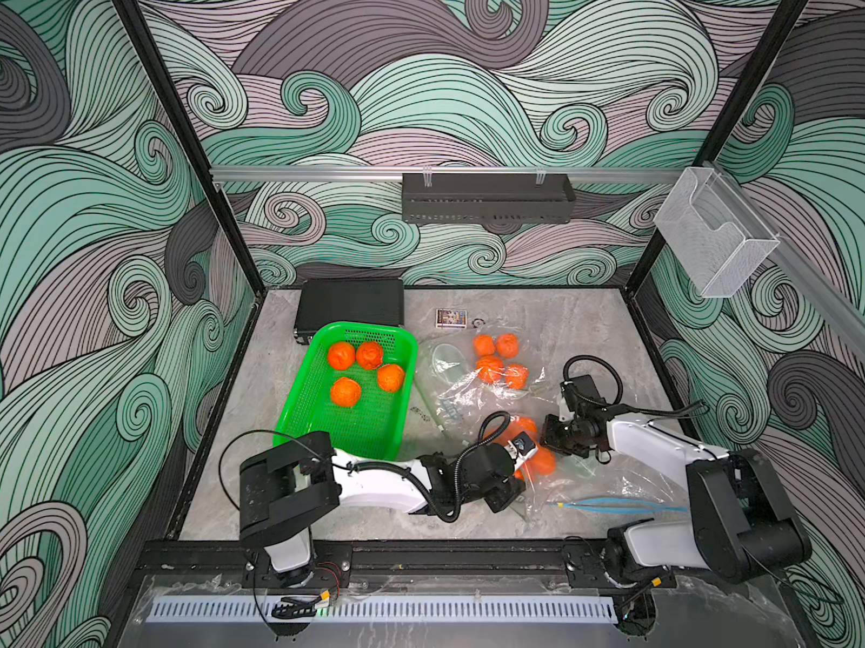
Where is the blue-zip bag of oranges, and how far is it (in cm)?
(586, 493), 83.6 cm
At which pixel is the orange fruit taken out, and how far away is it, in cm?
(341, 355), 98.7 cm
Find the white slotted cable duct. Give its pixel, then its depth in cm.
(343, 610), 71.0 cm
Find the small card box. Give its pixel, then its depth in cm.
(446, 318), 113.5 cm
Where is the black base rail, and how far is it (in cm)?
(331, 561), 74.5 cm
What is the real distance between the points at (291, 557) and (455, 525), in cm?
33.8
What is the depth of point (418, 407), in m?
0.973
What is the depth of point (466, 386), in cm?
96.9
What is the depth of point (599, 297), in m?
1.218
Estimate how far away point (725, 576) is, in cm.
43.7
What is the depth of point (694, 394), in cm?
99.7
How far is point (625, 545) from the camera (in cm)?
64.7
